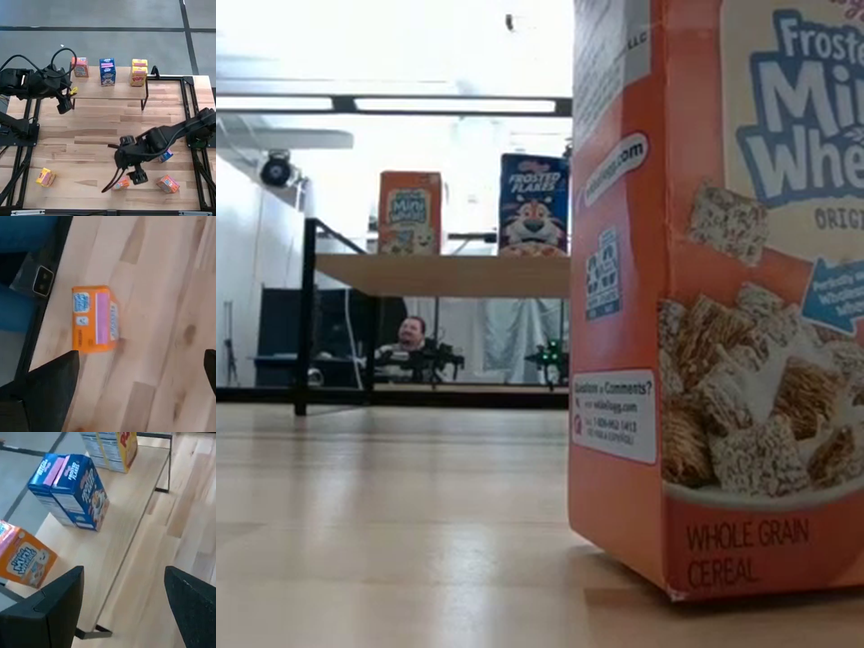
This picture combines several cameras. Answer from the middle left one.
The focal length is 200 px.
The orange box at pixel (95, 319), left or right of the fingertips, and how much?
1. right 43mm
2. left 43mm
2. left 43mm
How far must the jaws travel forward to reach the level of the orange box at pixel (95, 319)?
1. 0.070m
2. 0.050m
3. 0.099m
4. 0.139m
3. 0.099m
